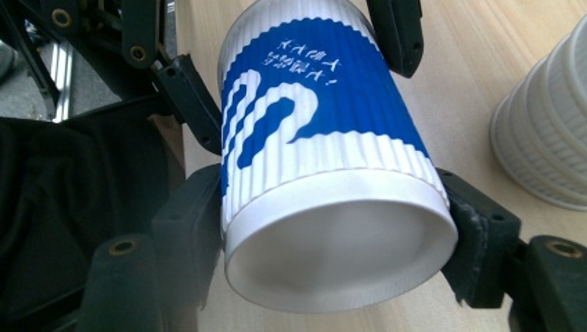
| camera range gap pixel 557,121 over pixel 251,26 | 31 mm |
| range to pixel 287,104 | 67 mm |
| pixel 381,79 z distance from camera | 77 mm |
| more remote of pixel 446,68 and pixel 378,94 | pixel 446,68 |
| pixel 259,38 depth from viewpoint | 85 mm |
